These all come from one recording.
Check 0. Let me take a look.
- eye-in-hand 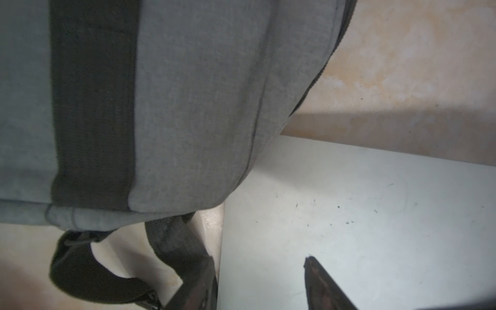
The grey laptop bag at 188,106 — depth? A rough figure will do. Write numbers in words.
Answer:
nine centimetres
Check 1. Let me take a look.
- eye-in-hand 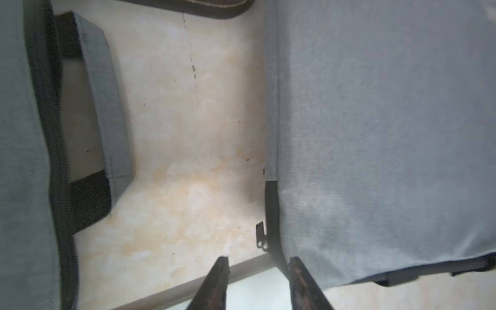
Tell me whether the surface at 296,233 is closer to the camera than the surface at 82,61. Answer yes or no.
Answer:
yes
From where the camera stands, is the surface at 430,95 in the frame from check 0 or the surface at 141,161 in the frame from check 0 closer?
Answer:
the surface at 141,161 in the frame from check 0
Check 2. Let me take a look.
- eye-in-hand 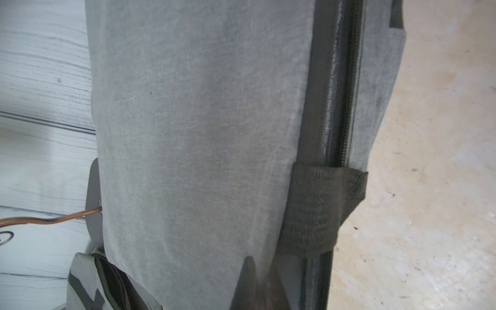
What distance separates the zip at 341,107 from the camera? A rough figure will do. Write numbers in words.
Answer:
eight centimetres
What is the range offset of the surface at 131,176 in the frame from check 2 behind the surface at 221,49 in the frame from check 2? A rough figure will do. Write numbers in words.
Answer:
seven centimetres
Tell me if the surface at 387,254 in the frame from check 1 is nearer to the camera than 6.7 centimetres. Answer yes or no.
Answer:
no
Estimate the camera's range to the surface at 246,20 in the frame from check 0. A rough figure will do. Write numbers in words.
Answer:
eight centimetres
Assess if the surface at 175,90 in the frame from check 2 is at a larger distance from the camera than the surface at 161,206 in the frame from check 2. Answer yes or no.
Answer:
no
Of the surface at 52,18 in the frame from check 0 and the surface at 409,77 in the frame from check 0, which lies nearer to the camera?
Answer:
the surface at 52,18 in the frame from check 0
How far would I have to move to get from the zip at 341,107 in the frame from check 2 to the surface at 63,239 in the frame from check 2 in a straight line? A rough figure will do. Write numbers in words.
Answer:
fifty-six centimetres
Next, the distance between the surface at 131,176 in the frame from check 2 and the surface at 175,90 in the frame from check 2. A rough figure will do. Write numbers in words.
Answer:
ten centimetres
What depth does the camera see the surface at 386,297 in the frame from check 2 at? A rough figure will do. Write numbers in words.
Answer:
twelve centimetres
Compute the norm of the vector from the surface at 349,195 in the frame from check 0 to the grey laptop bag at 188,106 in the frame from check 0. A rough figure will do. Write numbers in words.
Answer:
fourteen centimetres
